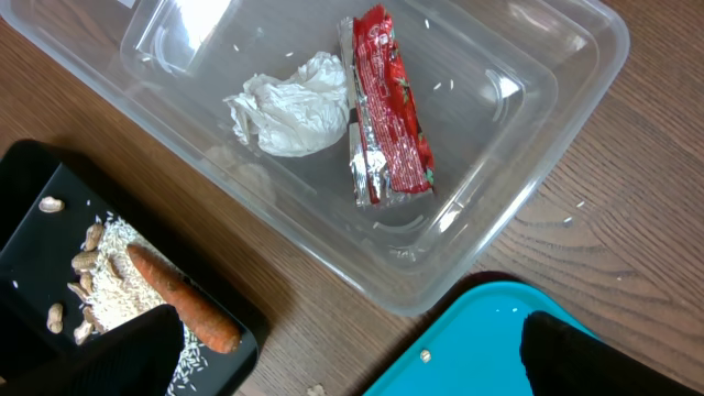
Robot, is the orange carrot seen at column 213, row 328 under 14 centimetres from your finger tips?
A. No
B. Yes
A

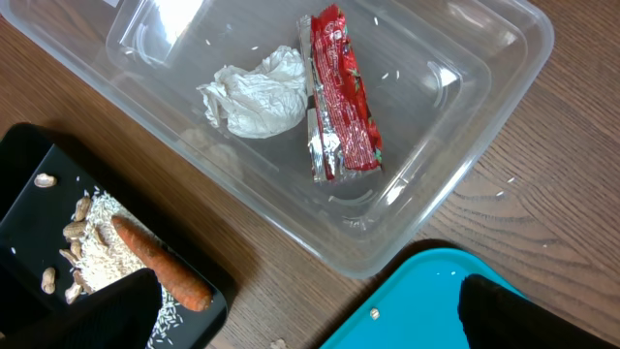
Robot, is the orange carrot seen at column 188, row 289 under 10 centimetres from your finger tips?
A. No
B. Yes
A

